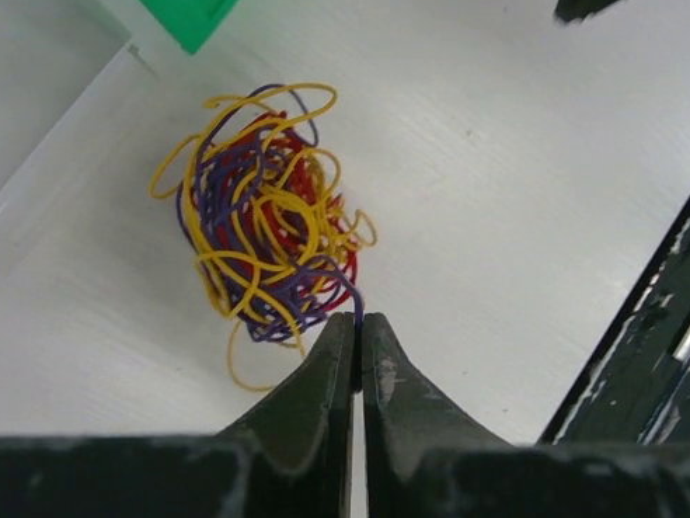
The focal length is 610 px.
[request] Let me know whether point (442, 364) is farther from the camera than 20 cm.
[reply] yes
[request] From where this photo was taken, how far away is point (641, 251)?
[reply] ~37.5 cm
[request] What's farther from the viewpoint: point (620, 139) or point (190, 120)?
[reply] point (620, 139)
